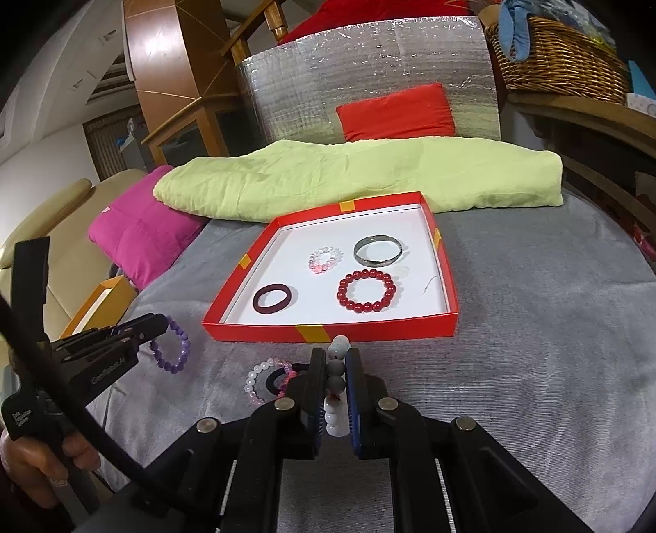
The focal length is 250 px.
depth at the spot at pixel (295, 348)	0.238 meters.
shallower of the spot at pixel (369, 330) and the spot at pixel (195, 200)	The spot at pixel (369, 330).
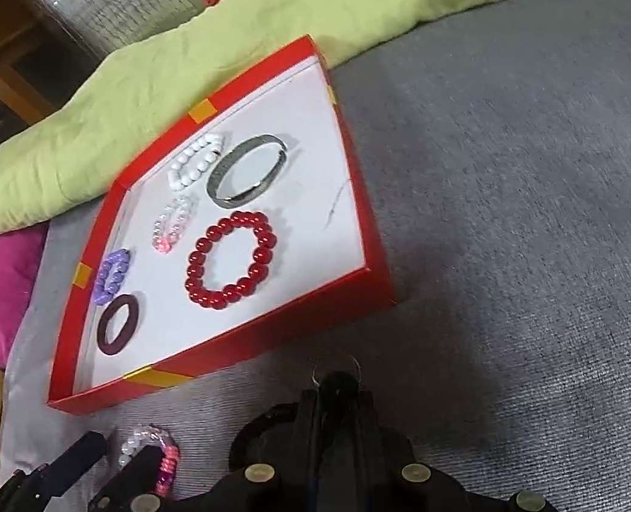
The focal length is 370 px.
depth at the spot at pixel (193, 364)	0.163 meters.
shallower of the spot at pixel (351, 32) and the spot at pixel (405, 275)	The spot at pixel (405, 275).
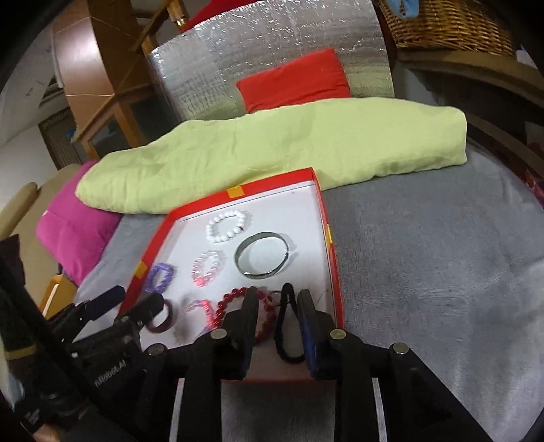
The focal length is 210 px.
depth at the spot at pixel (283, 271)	0.211 meters.
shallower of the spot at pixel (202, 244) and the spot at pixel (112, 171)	The spot at pixel (202, 244).
